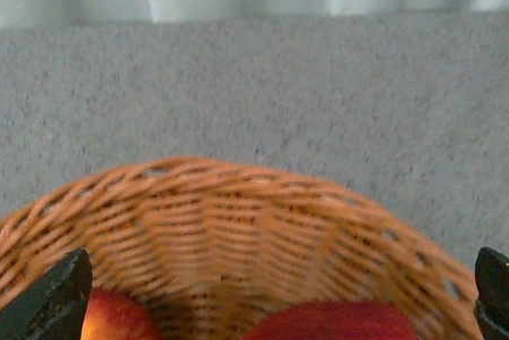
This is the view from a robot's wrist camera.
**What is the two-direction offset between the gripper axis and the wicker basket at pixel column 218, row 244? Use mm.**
left 15 / down 57

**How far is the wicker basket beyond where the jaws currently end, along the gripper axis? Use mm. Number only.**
71

